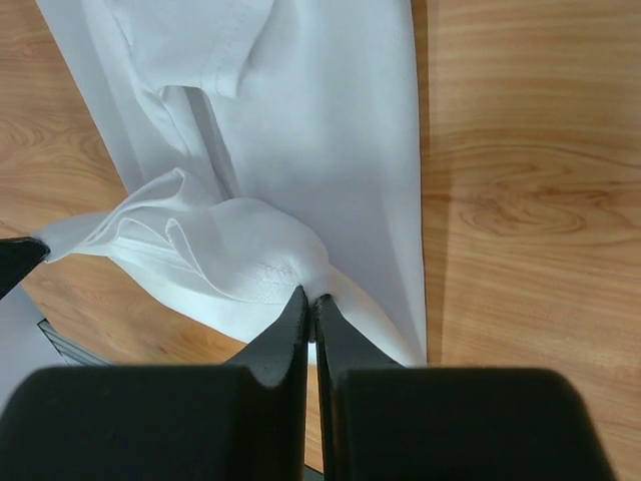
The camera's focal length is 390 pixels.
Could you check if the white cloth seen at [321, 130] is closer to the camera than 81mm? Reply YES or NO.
NO
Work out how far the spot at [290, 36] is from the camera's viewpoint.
~156mm
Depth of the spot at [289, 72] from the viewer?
~166mm
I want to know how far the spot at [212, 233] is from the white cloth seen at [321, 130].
~70mm
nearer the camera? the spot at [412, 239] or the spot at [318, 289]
the spot at [318, 289]
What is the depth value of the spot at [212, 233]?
~187mm
